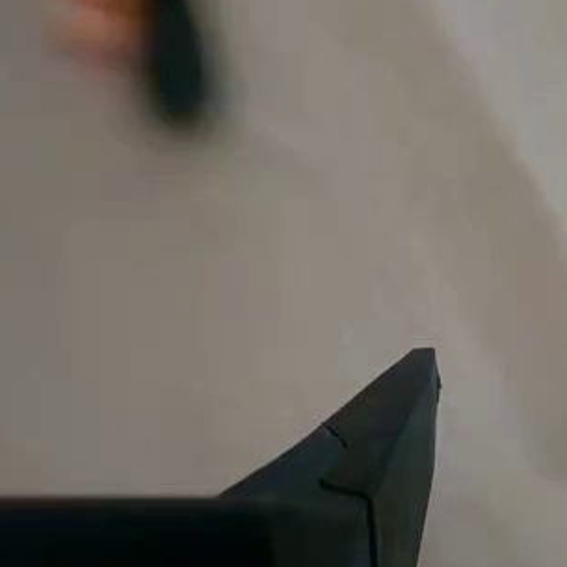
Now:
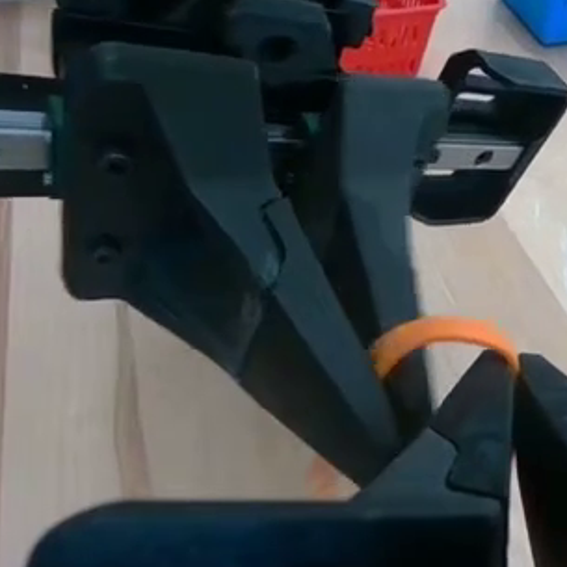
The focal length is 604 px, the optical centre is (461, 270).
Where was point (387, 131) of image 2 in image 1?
out of view
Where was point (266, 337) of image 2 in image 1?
moved
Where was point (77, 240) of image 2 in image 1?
moved
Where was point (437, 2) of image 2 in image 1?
out of view
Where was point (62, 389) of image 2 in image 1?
out of view
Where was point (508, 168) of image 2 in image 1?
out of view
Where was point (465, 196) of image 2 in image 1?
out of view
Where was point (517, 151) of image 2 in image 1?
out of view
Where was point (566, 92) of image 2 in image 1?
out of view
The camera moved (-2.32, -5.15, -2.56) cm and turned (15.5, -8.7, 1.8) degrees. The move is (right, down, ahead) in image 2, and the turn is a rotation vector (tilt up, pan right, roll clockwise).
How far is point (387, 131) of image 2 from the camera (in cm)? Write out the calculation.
Match in image 1: out of view, so can't triangulate
Depth ≈ 12.8 cm
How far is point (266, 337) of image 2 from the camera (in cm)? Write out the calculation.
Match in image 1: it moved, so can't triangulate
Depth ≈ 10.5 cm
